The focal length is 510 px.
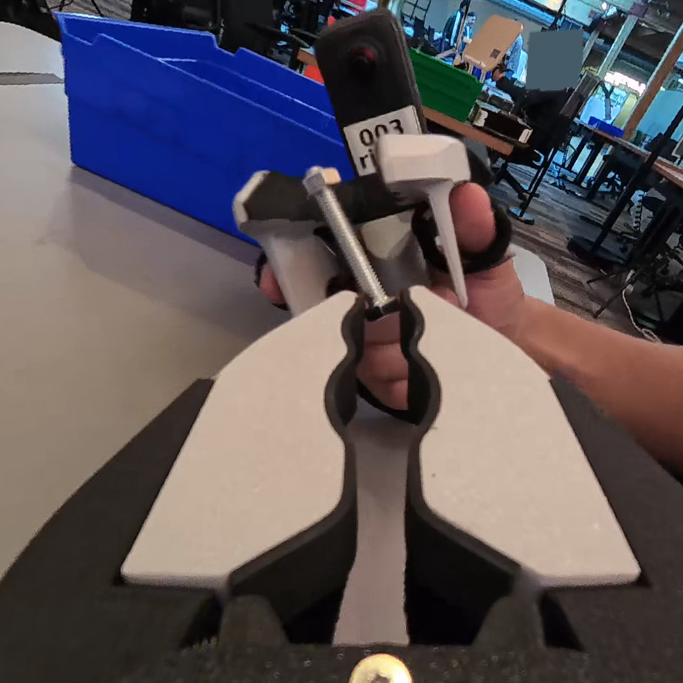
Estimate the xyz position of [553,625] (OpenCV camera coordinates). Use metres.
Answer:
(0.026, 0.033, 0.059)

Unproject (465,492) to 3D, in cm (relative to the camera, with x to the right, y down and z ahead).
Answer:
(1.8, 2.1, 7.2)

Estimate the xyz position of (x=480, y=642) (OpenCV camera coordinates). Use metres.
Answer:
(0.016, 0.033, 0.056)

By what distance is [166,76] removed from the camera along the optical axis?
0.350 metres

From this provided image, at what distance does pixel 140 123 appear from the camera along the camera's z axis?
14.87 inches

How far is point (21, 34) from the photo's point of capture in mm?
670

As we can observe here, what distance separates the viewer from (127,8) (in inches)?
186.27

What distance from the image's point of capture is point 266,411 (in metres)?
0.089

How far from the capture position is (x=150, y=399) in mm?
247

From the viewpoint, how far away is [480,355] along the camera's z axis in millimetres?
99

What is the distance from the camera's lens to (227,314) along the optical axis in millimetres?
321

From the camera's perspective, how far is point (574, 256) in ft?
11.606
